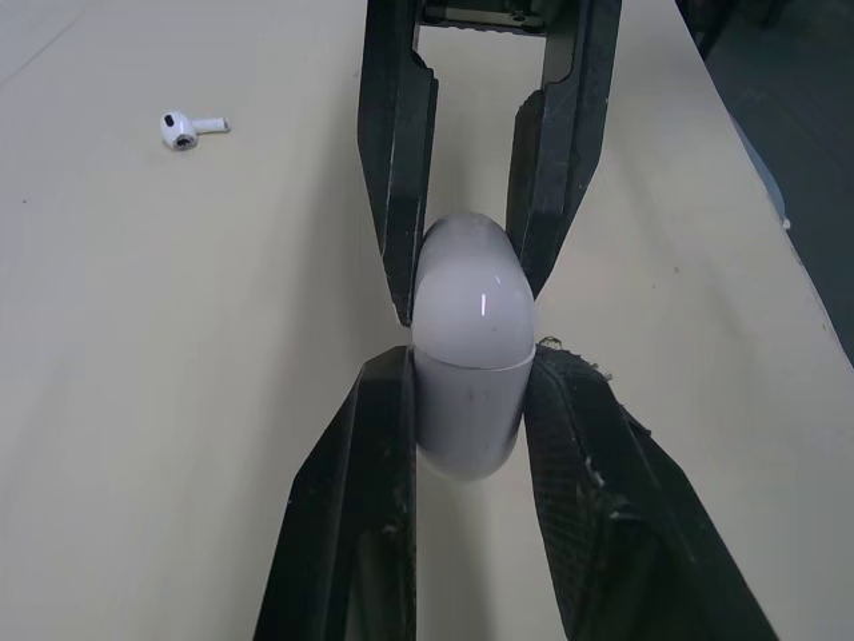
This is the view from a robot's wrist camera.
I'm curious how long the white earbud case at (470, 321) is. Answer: Best guess, 0.05 m.
